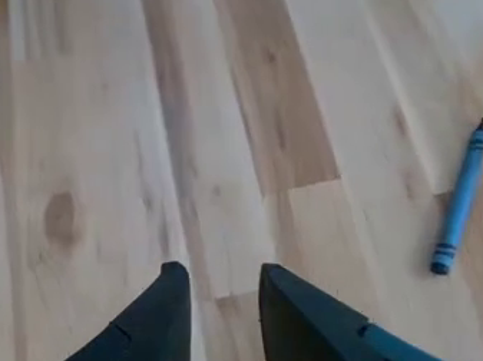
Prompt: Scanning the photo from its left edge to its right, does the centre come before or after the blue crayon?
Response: before

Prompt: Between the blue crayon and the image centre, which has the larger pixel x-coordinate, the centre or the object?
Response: the object

